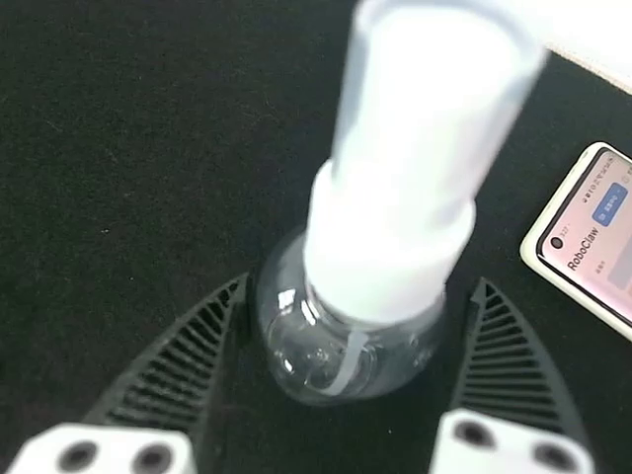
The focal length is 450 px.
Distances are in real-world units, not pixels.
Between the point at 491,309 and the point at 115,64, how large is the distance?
0.206 m

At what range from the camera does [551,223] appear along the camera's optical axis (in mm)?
197

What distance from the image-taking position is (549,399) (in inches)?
3.42

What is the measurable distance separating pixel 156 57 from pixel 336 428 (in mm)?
191

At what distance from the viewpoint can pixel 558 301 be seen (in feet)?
0.619

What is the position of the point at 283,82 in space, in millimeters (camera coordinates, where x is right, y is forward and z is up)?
(-13, 225, 75)

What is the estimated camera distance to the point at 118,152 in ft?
0.667

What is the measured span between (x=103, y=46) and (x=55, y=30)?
0.092ft

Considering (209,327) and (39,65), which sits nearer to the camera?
(209,327)

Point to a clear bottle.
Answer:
(341, 346)

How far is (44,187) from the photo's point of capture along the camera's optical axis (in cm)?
19.5

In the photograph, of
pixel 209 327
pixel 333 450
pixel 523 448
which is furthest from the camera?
pixel 333 450

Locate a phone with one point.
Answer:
(592, 232)

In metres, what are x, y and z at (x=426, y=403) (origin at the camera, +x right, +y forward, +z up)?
(0.043, 0.168, -0.064)

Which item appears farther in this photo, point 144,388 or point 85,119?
point 85,119

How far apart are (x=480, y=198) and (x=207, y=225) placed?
0.410ft

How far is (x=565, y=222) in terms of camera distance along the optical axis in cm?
19.7

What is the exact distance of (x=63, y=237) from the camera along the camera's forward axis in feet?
0.610

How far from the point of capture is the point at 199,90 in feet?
0.718
